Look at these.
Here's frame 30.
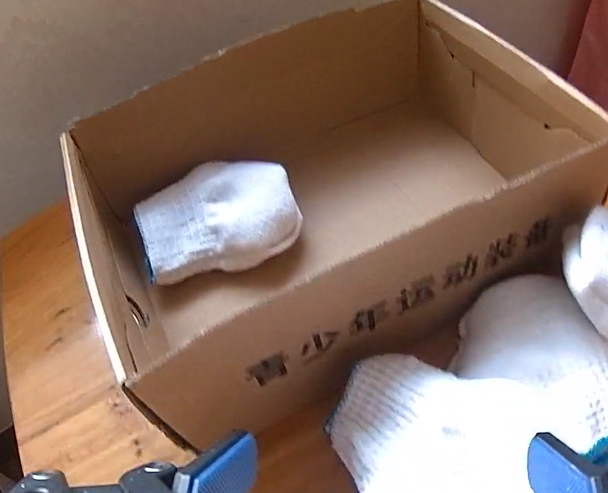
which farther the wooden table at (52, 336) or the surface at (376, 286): wooden table at (52, 336)
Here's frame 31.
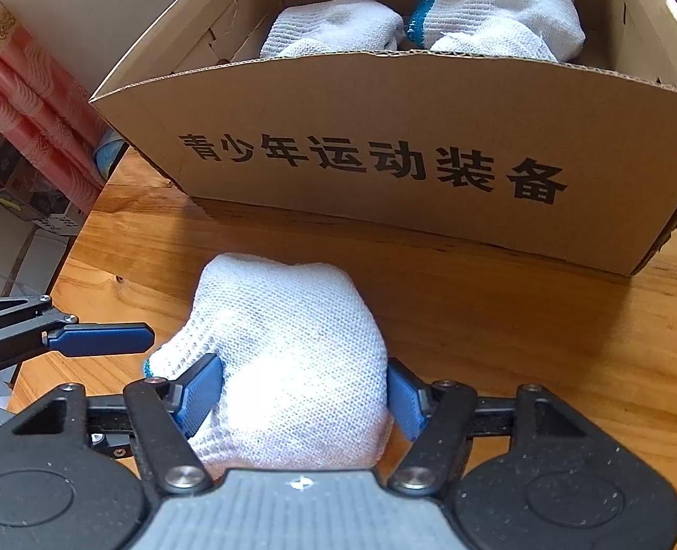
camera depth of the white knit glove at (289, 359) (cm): 12.9
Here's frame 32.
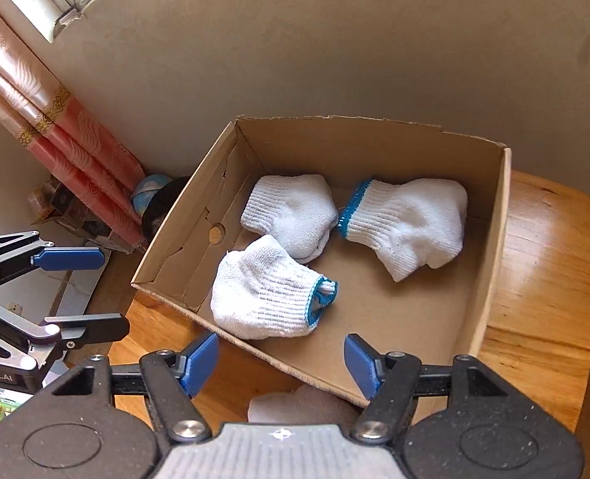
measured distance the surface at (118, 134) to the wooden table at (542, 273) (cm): 122.8
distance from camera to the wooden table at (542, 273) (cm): 23.5
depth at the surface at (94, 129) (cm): 89.8
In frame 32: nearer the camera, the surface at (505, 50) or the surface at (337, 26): surface at (505, 50)
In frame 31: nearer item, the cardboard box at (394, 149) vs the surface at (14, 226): cardboard box at (394, 149)
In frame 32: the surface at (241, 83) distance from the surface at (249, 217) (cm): 37.8
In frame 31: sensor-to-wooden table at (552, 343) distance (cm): 15.6
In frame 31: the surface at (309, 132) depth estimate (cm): 15.5
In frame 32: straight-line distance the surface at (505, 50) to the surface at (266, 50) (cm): 39.7
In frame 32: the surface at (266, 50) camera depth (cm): 48.3
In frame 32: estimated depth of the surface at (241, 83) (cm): 58.4
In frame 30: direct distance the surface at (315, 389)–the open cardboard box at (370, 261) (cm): 9.8
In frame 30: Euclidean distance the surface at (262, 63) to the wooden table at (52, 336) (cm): 25.8
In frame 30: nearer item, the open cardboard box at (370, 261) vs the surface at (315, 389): open cardboard box at (370, 261)
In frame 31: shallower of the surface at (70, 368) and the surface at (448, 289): surface at (448, 289)
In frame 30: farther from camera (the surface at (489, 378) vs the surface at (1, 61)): surface at (1, 61)
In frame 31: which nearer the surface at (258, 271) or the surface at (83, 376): surface at (258, 271)
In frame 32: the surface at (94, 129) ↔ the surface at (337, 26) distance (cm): 93.4
